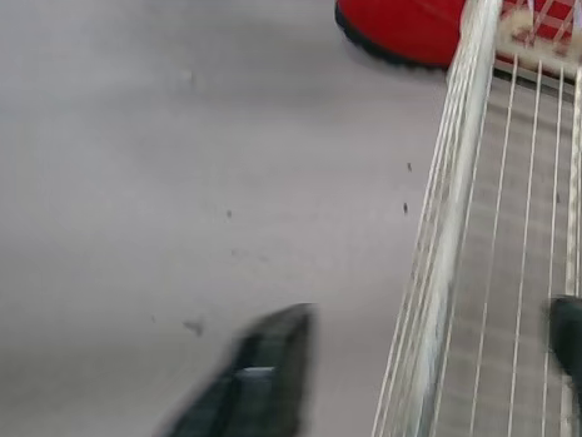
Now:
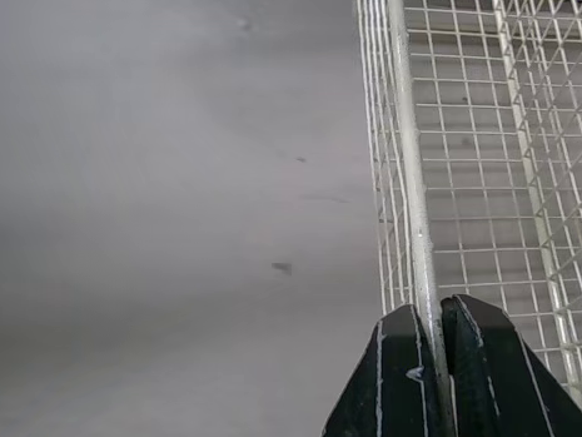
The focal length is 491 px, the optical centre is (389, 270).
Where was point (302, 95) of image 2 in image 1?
[233, 146]
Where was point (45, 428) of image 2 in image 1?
out of view
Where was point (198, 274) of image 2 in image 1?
[89, 326]
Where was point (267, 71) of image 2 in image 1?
[200, 120]
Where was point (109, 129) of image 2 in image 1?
[18, 166]
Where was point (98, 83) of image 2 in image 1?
[15, 118]
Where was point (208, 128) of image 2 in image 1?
[127, 172]
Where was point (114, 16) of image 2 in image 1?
[47, 56]
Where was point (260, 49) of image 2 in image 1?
[197, 98]
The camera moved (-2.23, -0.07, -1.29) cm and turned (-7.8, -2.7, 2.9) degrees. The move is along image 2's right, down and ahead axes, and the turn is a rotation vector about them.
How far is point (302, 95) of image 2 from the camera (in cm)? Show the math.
In image 1: (233, 146)
Lens distortion: small
Without the rotation = (233, 146) rotated by (7.8, 2.7, -2.9) degrees = (244, 82)
Shift in x = 244 − 302 = -58 px
Pixels from centre = 244 − 389 = -145 px
Depth = (focal length × move right − pixels from centre × move ahead) ÷ shift = (491 × (-2.23) − (-145) × (-1.29)) ÷ (-58) = (-1094.93 − 187.05) ÷ (-58) = -1281.98 ÷ (-58) = 22.1 cm
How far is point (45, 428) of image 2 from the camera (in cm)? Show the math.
In image 1: out of view, so can't triangulate
Depth ≈ 16.6 cm
